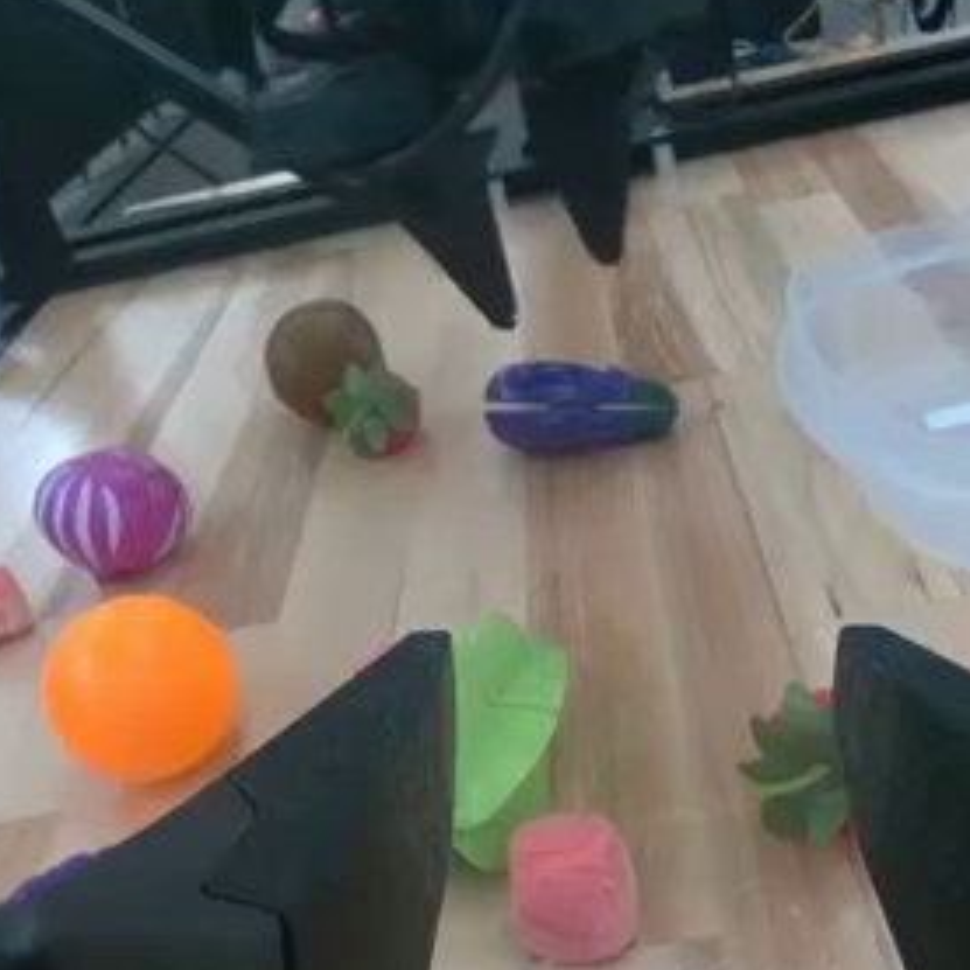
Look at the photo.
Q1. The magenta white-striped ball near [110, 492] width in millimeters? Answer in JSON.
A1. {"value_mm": 49}

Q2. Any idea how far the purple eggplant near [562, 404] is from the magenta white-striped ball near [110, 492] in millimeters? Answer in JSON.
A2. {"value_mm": 167}

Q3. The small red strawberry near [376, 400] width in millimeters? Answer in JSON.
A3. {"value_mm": 36}

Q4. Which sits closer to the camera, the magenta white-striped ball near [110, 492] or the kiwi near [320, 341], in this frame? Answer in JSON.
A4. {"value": "magenta white-striped ball"}

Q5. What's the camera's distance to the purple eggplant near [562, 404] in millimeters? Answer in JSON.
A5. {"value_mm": 431}

